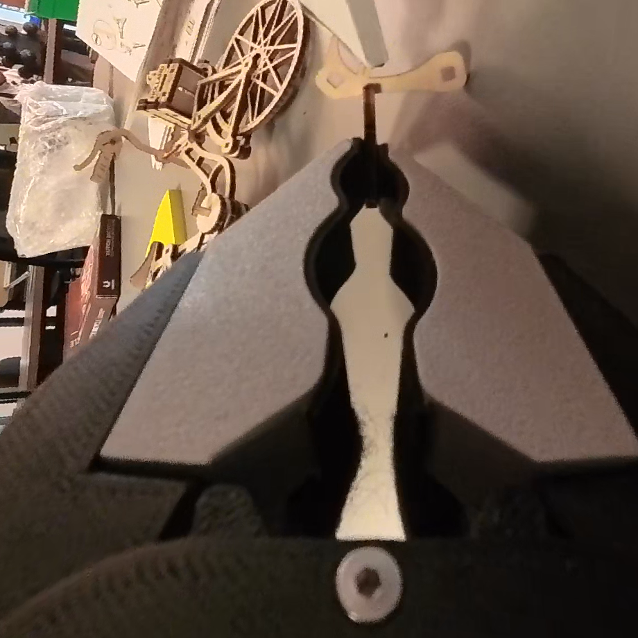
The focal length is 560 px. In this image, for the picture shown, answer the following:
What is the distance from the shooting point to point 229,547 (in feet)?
0.195

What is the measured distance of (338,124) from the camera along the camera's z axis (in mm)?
190

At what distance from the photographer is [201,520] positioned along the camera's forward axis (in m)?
0.066

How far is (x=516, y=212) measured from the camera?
120mm

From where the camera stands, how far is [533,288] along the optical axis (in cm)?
8.7

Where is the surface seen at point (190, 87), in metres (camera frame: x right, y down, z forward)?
(-0.063, -0.115, 0.263)

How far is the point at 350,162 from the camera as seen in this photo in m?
0.118

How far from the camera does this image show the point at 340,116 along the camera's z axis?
0.624 ft

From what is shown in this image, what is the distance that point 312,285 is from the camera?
0.091 metres

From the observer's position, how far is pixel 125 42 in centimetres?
44.6

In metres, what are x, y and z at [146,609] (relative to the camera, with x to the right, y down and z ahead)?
(-0.014, 0.024, 0.056)
